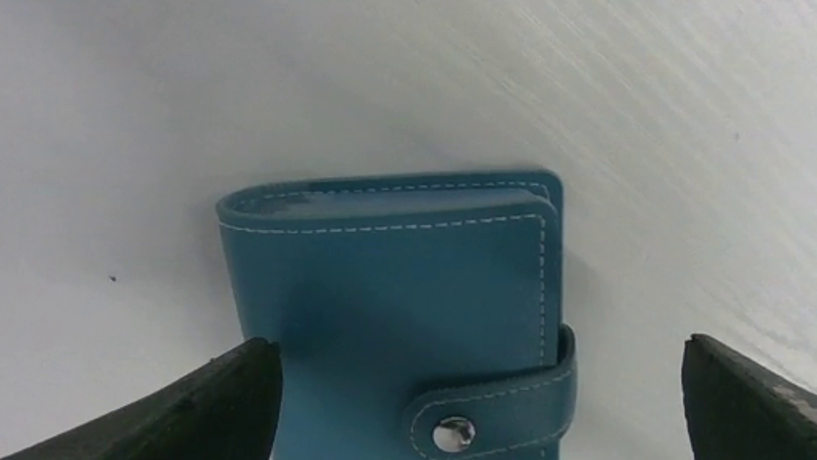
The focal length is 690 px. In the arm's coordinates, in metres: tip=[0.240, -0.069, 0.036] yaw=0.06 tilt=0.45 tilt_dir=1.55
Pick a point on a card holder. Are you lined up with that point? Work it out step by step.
Card holder: at (394, 270)
Where the gripper would land: (478, 338)
Gap right in the picture ≈ -0.018 m
Gap up in the picture ≈ 0.017 m
Picture right, in the arm's axes = (cos(yaw), sin(yaw)) = (cos(0.06), sin(0.06)) = (0.998, 0.060)
Picture up, in the arm's axes = (-sin(yaw), cos(yaw)) = (-0.060, 0.998)
Move = gap right × picture right + gap up × picture up = -0.018 × (0.998, 0.060) + 0.017 × (-0.060, 0.998) = (-0.019, 0.016) m
Target = tip + move = (0.240, -0.069) + (-0.019, 0.016) = (0.221, -0.053) m
Distance to move = √((-0.019)² + 0.016²) = 0.025 m
Lined up (within 0.02 m)? 0.025 ≥ 0.02, so no
